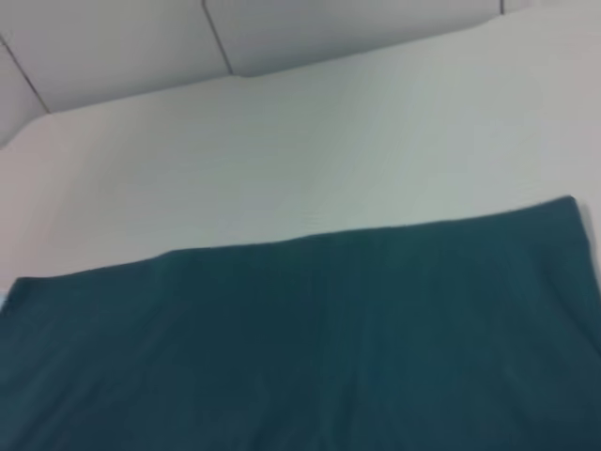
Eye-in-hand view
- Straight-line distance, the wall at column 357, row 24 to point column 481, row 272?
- Around 505 millimetres
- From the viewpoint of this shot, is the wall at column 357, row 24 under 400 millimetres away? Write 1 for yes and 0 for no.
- 0
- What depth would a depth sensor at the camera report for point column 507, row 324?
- Around 376 millimetres
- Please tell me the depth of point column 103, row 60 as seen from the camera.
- Around 946 millimetres
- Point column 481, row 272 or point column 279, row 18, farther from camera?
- Point column 279, row 18
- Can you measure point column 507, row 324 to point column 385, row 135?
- Around 295 millimetres
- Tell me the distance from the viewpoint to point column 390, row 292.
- Around 431 millimetres
